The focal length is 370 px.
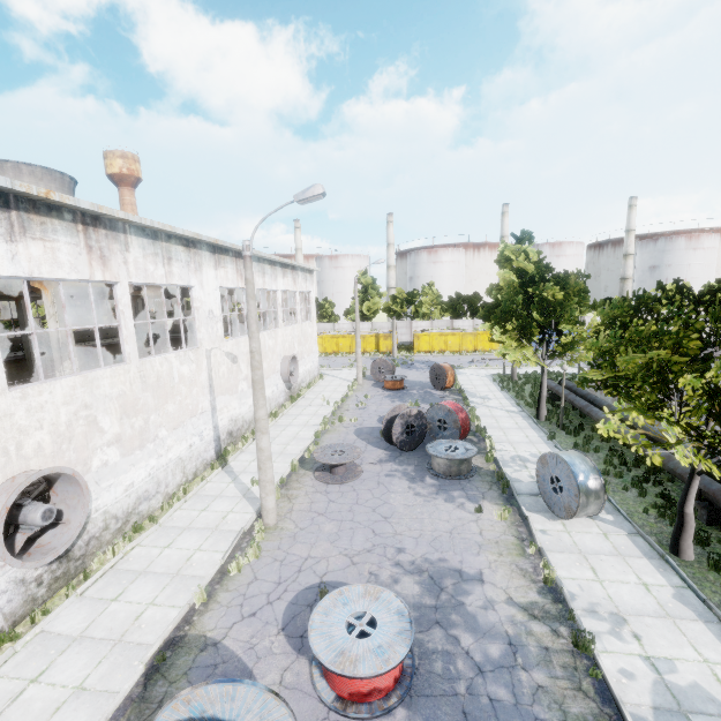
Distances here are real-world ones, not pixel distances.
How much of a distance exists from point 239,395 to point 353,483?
8.35 metres

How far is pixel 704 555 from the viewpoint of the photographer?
1006 centimetres

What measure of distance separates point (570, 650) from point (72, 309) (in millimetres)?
42267

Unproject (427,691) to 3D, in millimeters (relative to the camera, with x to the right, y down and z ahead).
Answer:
(1236, 6129, 6805)

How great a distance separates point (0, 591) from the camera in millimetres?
8165

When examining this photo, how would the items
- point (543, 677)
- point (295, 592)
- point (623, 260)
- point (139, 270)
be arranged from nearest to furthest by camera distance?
point (543, 677), point (295, 592), point (139, 270), point (623, 260)

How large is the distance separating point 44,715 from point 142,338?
103 ft

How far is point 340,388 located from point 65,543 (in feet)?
73.0

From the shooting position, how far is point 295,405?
2584cm

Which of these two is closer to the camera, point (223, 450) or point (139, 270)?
point (139, 270)

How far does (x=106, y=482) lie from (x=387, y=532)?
28.3ft

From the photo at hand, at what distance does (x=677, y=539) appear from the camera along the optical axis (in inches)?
393

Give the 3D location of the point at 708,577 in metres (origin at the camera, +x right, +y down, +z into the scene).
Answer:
(8.73, 5.44, 9.29)

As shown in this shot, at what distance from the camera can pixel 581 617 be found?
826 centimetres

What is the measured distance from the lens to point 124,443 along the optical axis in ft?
38.4

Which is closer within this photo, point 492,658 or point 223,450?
point 492,658

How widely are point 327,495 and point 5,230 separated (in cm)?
1186

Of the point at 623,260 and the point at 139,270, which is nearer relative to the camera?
the point at 139,270

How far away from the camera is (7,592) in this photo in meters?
8.30

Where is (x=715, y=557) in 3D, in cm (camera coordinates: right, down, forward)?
(954, 530, 996)

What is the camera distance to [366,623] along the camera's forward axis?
24.9 ft

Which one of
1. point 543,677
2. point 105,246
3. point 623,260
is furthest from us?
point 623,260

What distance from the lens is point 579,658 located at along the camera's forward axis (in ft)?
24.0
